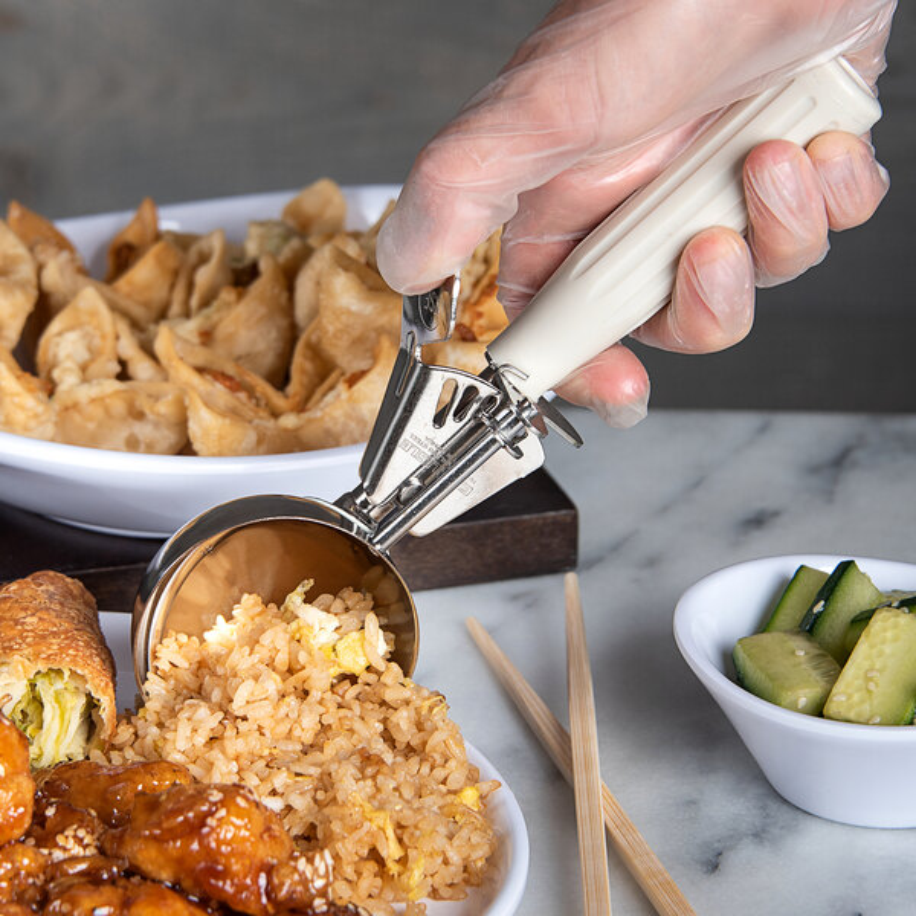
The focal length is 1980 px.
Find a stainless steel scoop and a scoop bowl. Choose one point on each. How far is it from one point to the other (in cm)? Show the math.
Stainless steel scoop: at (487, 408), depth ≈ 46.6 cm
Scoop bowl: at (263, 571), depth ≈ 49.8 cm
Gap across the image ≈ 6.9 cm
Depth gap = 49.8 − 46.6 = 3.2 cm
Straight-line distance = √(gap across the image² + depth gap²) = √(6.9² + 3.2²) = 7.6 cm
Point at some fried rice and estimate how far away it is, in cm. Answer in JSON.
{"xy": [324, 744], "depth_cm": 46.0}
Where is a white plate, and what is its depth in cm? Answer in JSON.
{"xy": [496, 809], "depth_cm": 44.6}
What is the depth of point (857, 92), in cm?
44.6
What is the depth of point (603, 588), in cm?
59.6
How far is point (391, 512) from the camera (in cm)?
48.1
